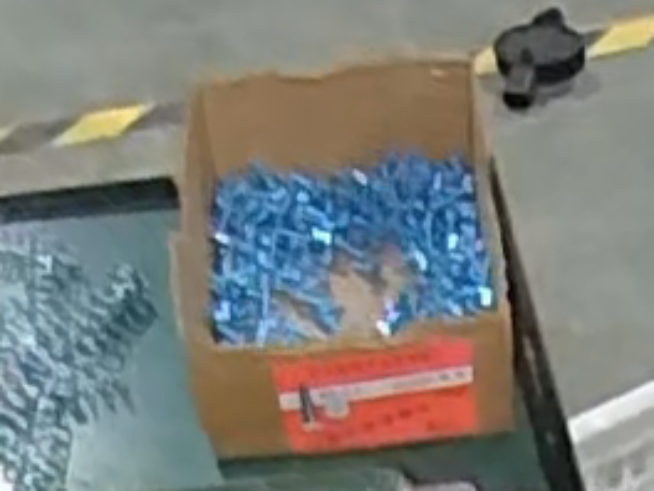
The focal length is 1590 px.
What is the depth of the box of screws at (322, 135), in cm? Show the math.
Edge pixels: (344, 66), (344, 453)
Physical size ≈ 13.2 cm
Size in the image = 453 − 66 = 387 px
Depth = focal length × physical size ÷ size in the image = 1590 × 13.2 ÷ 387 = 54.2 cm
